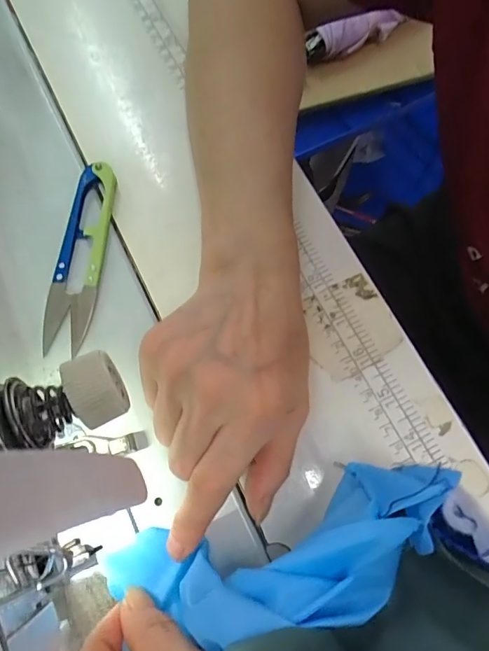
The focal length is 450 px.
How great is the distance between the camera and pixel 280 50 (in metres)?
0.271

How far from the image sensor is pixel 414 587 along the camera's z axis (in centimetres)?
18.6

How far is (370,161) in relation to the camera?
111.8 cm

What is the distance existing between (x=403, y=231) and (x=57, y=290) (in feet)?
1.077

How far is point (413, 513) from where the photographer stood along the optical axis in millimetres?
159

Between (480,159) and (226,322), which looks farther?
(480,159)

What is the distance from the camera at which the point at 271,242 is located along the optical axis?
228 millimetres

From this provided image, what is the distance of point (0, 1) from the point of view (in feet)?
1.074

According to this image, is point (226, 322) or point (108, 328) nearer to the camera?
point (226, 322)

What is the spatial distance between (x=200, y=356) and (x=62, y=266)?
4.67 inches

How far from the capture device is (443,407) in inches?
9.40

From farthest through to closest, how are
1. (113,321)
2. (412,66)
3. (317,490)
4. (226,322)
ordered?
1. (412,66)
2. (113,321)
3. (317,490)
4. (226,322)

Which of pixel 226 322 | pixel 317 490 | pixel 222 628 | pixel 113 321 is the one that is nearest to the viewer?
pixel 222 628

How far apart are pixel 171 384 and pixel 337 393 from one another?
9.6cm

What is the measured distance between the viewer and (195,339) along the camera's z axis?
0.200 metres

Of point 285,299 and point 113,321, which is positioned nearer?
point 285,299

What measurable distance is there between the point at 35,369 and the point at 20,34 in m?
0.247

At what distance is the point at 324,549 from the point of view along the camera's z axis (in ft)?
0.560

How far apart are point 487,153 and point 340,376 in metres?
0.154

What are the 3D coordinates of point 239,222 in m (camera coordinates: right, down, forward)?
(-0.002, -0.053, 0.230)

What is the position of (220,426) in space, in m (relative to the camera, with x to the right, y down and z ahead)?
(-0.010, 0.042, 0.185)

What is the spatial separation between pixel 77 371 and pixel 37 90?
0.871ft

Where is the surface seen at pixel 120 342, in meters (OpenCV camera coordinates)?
(-0.068, 0.009, 0.246)
